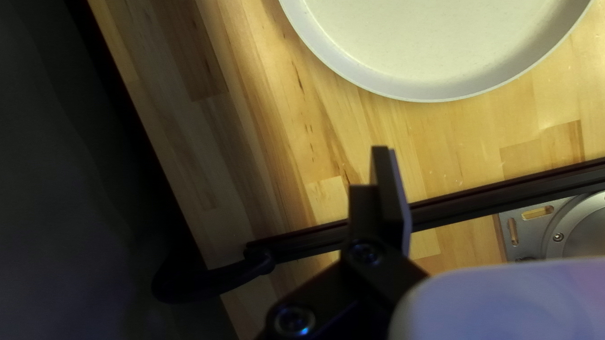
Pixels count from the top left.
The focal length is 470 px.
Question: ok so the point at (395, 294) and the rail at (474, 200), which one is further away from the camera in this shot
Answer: the rail at (474, 200)

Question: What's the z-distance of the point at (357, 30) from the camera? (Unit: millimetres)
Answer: about 367 millimetres

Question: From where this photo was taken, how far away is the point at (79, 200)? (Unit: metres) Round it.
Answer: about 0.44 metres

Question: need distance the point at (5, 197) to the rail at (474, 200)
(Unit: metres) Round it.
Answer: about 0.38 metres

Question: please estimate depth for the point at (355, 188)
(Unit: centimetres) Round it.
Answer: about 13 centimetres

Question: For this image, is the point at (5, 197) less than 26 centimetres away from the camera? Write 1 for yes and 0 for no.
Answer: 0

